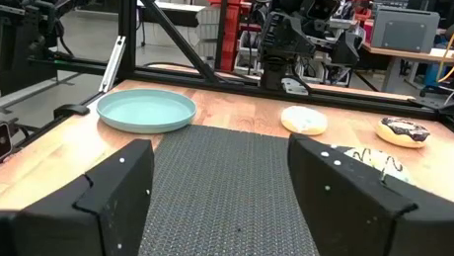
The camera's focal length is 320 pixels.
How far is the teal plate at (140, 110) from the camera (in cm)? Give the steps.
Real size ~ 17.9 cm
Opposite edges: (98, 111), (195, 111)
Size in pixels = 195 - 98 = 97 px
Distance = focal length * real size / size in pixels = 320 * 17.9 / 97 = 59.1 cm
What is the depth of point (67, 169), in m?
0.414
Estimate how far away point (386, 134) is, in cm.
56.3
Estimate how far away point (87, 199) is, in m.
0.062
